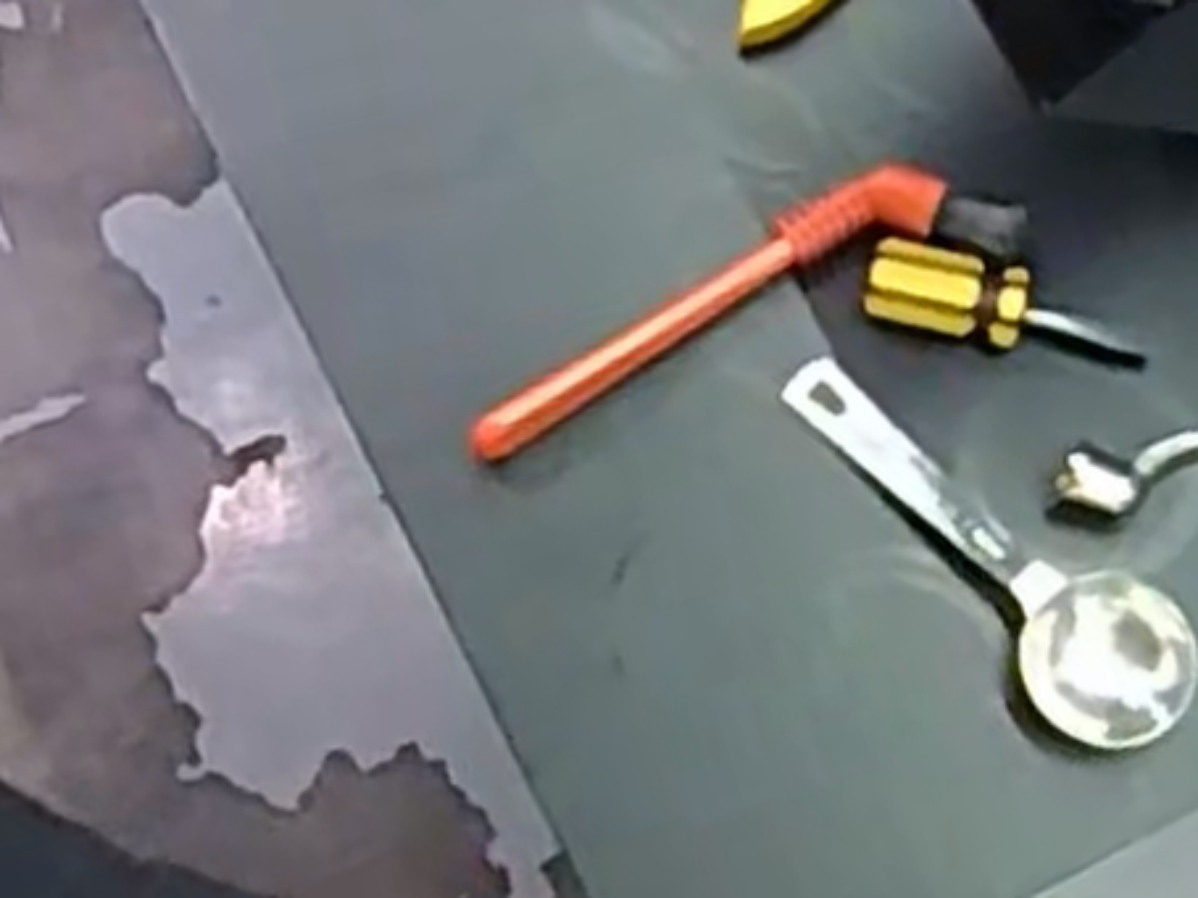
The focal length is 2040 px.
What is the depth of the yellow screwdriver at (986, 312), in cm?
55.5
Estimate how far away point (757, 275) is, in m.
0.548
